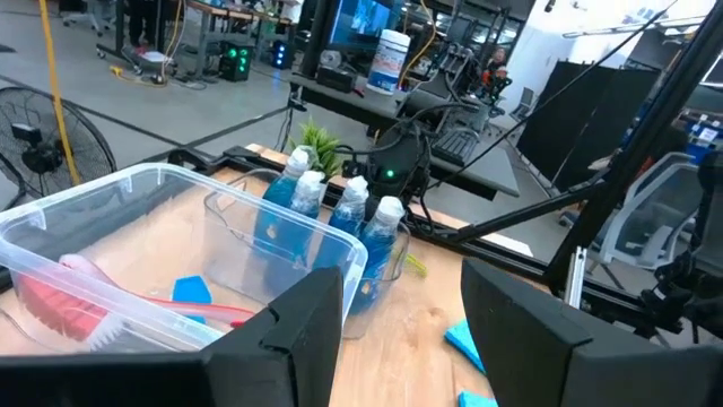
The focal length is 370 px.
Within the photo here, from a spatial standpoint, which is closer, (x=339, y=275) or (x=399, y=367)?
(x=339, y=275)

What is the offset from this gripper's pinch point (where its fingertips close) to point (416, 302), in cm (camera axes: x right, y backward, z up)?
(7.1, -46.3, -13.0)

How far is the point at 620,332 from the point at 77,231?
384 millimetres

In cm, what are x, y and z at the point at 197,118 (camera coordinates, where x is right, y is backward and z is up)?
(-163.8, -356.2, 87.3)

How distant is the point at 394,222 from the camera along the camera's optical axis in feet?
1.478

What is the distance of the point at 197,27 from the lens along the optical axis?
479.6 centimetres

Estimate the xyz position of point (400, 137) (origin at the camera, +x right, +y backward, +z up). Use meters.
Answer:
(0.052, -0.530, 0.101)

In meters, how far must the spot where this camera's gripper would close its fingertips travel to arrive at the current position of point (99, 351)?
0.286

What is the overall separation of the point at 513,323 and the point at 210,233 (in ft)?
1.379

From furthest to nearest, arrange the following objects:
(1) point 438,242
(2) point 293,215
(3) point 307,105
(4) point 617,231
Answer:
1. (4) point 617,231
2. (3) point 307,105
3. (1) point 438,242
4. (2) point 293,215

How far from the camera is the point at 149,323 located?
0.754 feet

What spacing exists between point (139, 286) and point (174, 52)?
535.8cm

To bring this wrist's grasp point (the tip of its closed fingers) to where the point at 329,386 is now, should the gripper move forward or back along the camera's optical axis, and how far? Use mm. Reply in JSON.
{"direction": "back", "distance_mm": 22}

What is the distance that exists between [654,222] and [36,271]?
2697mm

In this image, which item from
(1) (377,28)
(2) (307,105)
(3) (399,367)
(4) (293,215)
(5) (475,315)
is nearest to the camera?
(5) (475,315)

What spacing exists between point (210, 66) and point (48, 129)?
4088mm

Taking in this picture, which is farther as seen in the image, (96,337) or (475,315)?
(96,337)

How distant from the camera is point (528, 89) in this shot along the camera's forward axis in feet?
16.816

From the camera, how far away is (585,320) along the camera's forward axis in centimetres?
6.6

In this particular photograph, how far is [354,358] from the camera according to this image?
0.438m

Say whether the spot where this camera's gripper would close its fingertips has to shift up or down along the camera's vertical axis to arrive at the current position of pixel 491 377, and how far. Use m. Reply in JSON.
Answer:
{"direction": "down", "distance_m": 0.021}

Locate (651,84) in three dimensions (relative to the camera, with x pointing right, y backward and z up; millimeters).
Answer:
(2970, -3745, 1275)

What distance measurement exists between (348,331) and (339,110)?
0.838 m

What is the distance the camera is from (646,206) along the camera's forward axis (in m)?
2.139

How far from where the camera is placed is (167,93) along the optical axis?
12.935 ft

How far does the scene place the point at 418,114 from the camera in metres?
0.577

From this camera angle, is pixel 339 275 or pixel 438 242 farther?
pixel 438 242
